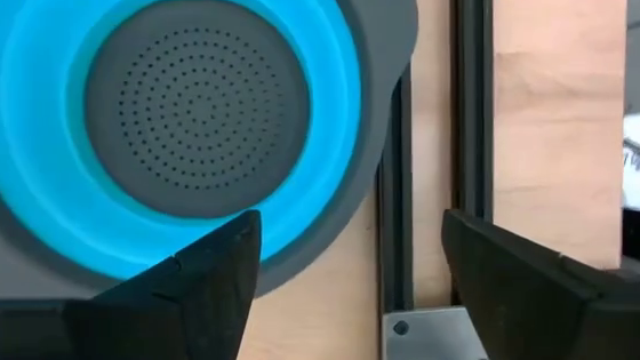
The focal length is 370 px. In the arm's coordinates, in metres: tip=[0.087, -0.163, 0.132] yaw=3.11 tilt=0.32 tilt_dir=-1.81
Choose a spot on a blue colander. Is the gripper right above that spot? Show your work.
Blue colander: at (16, 183)
Going straight down, the gripper lands at: (323, 189)
Offset right in the picture ≈ -0.149 m
Offset up in the picture ≈ 0.005 m
Picture right, in the arm's axes = (cos(yaw), sin(yaw)) = (cos(3.11), sin(3.11)) = (-1.000, 0.032)
Picture up, in the arm's axes = (-sin(yaw), cos(yaw)) = (-0.032, -1.000)
Move = offset right · picture right + offset up · picture up = -0.149 · (-1.000, 0.032) + 0.005 · (-0.032, -1.000) = (0.149, -0.010) m
Goal = tip + move = (0.087, -0.163) + (0.149, -0.010) = (0.236, -0.173) m
Distance to move = √(0.149² + (-0.010)²) = 0.149 m
Lined up (within 0.02 m)? 0.149 ≥ 0.02, so no
